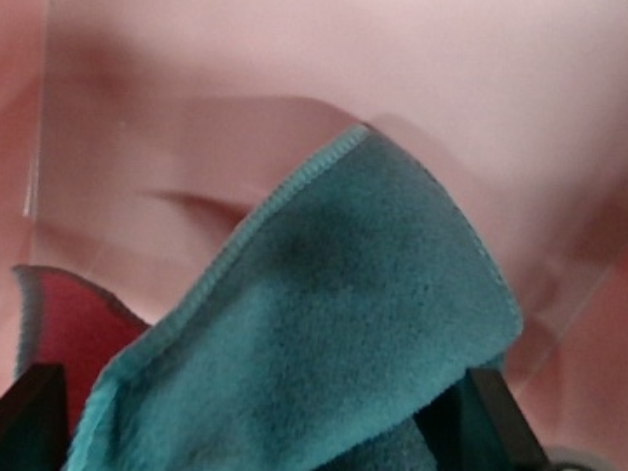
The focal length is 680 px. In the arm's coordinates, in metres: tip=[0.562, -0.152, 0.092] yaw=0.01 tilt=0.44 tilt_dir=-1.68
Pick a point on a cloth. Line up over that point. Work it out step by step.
Cloth: at (313, 361)
Going straight down, the gripper lands at: (272, 382)
Error right in the picture ~ 0.010 m
Error up in the picture ~ 0.011 m
Picture right, in the arm's axes = (cos(yaw), sin(yaw)) = (cos(0.01), sin(0.01)) = (1.000, 0.010)
Picture up, in the arm's axes = (-sin(yaw), cos(yaw)) = (-0.010, 1.000)
Move = error right * picture right + error up * picture up = 0.010 * (1.000, 0.010) + 0.011 * (-0.010, 1.000) = (0.010, 0.011) m
Target = tip + move = (0.562, -0.152) + (0.010, 0.011) = (0.572, -0.141) m
Length of the move = sqrt(0.010**2 + 0.011**2) = 0.015 m
Lined up to begin with (within 0.02 m)? 0.015 < 0.02, so yes
